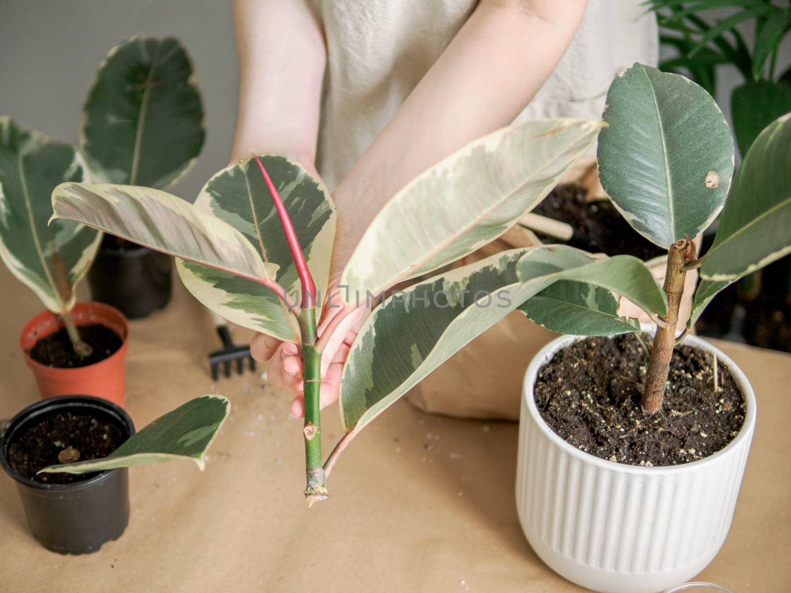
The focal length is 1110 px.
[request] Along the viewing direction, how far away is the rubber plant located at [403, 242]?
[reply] 26.9 in.
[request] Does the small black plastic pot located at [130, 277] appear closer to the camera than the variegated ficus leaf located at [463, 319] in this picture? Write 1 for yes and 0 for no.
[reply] 0
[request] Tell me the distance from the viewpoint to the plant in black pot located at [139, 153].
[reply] 42.1 in.
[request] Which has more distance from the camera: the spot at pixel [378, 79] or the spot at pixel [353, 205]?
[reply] The spot at pixel [378, 79].
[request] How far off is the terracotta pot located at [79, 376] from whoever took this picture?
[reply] 38.2 in.
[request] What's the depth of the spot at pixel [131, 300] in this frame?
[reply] 45.0 in.
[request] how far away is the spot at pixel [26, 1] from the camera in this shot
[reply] 51.2 in.
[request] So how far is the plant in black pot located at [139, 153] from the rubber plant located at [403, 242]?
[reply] 18.6 in.
